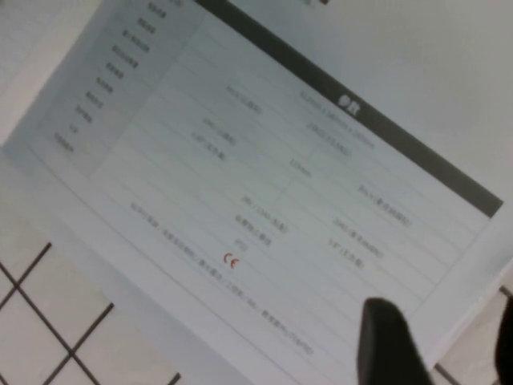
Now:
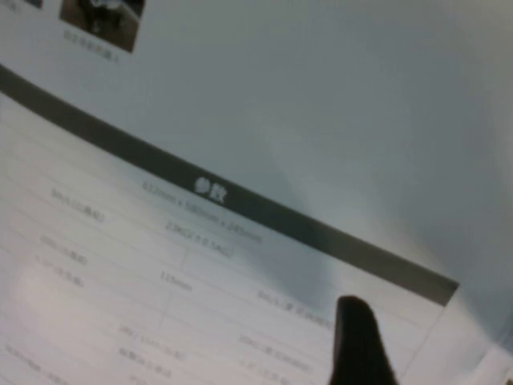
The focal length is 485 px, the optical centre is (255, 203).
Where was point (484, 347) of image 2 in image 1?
[510, 254]
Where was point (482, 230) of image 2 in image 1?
out of view
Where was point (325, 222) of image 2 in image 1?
[422, 142]
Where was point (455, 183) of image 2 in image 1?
out of view
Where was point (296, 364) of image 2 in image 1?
[371, 248]
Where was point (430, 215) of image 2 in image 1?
[495, 151]
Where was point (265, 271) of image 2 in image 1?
[368, 171]
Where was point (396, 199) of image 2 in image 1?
[475, 135]
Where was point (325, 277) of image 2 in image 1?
[412, 182]
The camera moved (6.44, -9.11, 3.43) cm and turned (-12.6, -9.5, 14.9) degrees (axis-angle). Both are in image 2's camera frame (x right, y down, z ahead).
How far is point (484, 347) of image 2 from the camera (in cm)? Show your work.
Same point in image 1: (510, 254)
Lens distortion: small
Corrected for the turn = (510, 254) rotated by (12.6, 9.5, -14.9) degrees = (619, 60)
Disparity in y = 60 - 347 = -287 px
Pixels from centre = 60 - 203 = -143 px
Depth = (focal length * move down - pixels from centre * move ahead) / disparity = (485 * (-9.11) - (-143) * 3.43) / (-287) = (-4418.35 - (-490.49)) / (-287) = -3927.86 / (-287) = 13.7 cm
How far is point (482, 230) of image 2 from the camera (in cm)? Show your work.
Same point in image 1: out of view, so can't triangulate
Estimated depth ≈ 12.9 cm
